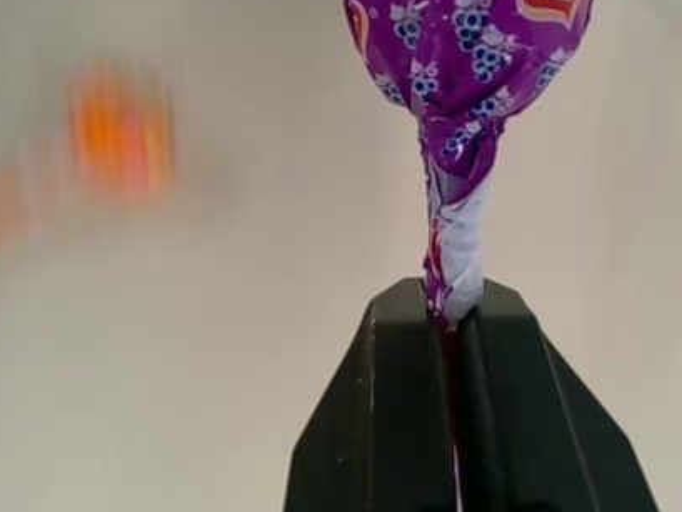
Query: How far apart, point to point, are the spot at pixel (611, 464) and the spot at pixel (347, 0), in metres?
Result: roughly 0.06 metres
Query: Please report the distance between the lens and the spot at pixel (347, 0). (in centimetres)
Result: roughly 8 centimetres
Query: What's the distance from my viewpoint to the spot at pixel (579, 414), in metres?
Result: roughly 0.07 metres
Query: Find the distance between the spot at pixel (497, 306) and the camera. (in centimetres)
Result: roughly 8 centimetres
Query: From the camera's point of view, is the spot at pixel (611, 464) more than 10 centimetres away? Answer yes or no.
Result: no
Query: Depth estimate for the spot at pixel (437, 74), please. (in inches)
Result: roughly 3 inches
